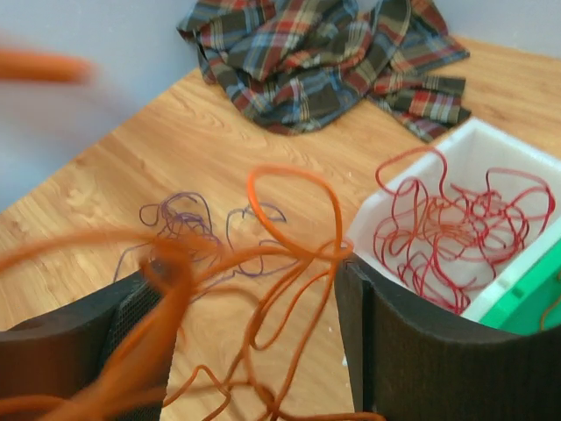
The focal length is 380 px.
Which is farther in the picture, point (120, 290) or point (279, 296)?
point (279, 296)

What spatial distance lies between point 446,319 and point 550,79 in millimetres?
532

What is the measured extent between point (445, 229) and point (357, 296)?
29.1 centimetres

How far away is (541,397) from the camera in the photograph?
4.0cm

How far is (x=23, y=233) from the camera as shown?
0.483 m

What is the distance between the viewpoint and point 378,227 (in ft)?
1.095

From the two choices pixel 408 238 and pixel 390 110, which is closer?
pixel 408 238

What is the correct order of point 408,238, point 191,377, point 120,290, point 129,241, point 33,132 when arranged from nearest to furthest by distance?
point 120,290, point 191,377, point 408,238, point 129,241, point 33,132

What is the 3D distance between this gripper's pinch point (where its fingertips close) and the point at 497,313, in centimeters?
18.7

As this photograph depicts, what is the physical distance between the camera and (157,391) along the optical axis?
4.36 inches

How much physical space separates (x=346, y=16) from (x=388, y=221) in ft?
1.267

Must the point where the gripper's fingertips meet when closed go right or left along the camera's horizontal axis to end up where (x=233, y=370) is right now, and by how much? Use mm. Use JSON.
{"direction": "left", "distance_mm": 34}

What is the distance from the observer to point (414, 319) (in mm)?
78

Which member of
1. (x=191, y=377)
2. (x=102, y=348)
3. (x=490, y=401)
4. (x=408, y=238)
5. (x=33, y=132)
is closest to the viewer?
(x=490, y=401)

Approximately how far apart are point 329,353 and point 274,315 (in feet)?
0.200

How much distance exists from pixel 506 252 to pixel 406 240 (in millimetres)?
87

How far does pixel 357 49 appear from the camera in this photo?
0.504 meters

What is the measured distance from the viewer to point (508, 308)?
24.6 cm

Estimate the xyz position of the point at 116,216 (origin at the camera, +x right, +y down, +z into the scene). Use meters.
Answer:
(-0.207, 0.007, 0.471)

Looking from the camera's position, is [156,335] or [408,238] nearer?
[156,335]

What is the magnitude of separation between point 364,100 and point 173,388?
41.1cm

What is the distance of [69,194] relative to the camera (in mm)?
512

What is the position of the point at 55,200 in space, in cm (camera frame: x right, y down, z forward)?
(-30.8, -1.4, 50.9)

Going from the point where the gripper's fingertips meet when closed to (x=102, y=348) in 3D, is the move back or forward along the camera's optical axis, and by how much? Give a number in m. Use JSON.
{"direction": "back", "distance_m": 0.074}

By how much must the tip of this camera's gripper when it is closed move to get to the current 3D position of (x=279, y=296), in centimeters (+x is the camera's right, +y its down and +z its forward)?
(0.6, 6.4, 21.7)

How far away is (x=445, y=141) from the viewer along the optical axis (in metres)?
0.341

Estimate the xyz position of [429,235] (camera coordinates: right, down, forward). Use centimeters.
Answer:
(14.3, 2.4, 36.2)
